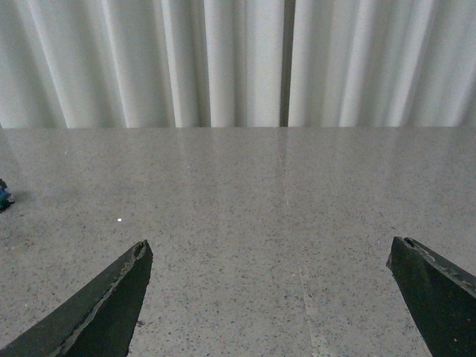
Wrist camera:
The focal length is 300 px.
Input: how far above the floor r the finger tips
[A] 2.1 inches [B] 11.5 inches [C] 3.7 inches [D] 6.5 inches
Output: D
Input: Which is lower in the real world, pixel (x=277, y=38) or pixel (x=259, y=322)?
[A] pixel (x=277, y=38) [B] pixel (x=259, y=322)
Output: B
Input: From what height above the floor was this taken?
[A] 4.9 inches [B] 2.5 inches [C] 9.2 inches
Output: C
